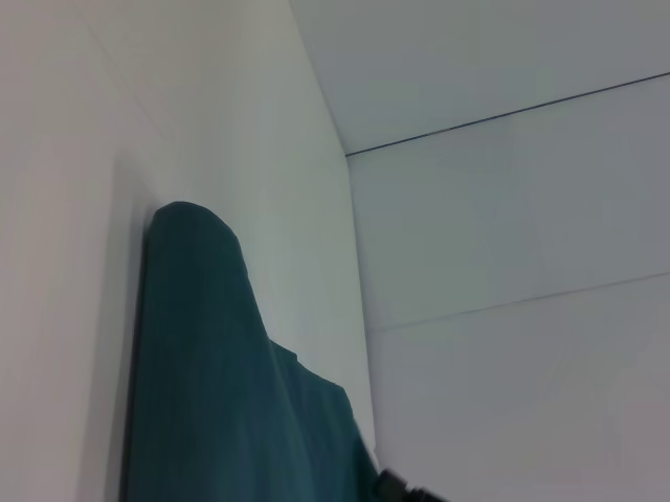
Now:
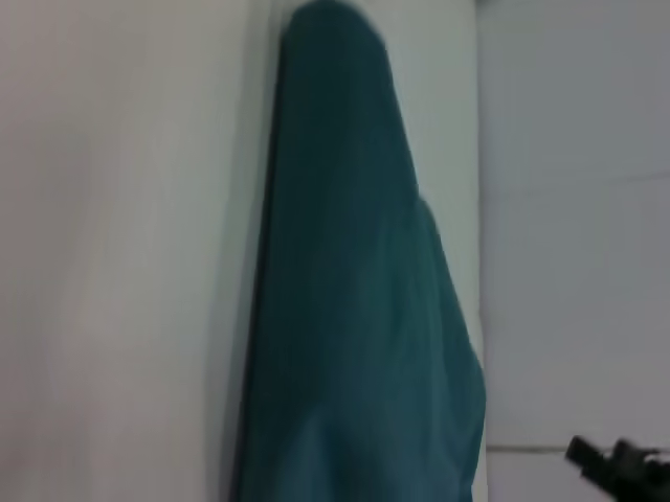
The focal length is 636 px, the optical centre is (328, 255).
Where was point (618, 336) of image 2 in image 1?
[504, 461]
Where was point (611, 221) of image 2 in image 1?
[484, 349]
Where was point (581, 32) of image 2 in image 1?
[438, 181]
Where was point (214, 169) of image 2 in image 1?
[73, 380]
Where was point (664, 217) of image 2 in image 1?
[528, 342]
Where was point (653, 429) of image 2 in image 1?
out of view
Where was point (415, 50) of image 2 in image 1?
[286, 215]
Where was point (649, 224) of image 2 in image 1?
[517, 350]
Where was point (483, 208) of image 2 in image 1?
[370, 344]
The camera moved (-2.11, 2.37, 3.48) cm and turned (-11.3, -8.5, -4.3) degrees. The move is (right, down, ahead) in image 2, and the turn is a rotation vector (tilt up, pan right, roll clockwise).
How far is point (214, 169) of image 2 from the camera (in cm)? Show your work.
Match in image 1: (73, 380)
Lens distortion: small
Corrected for the turn = (73, 380) rotated by (11.3, 8.5, 4.3) degrees = (177, 235)
Shift in y = 235 - 169 = 66 px
Pixels from centre = 235 - 255 = -20 px
Depth = (focal length * move down - pixels from centre * move ahead) / shift = (636 * 2.37 - (-20) * 3.48) / 66 = (1507.32 - (-69.6)) / 66 = 1576.92 / 66 = 23.9 cm
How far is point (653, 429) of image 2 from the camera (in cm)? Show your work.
Match in image 1: out of view, so can't triangulate
Depth ≈ 74.6 cm
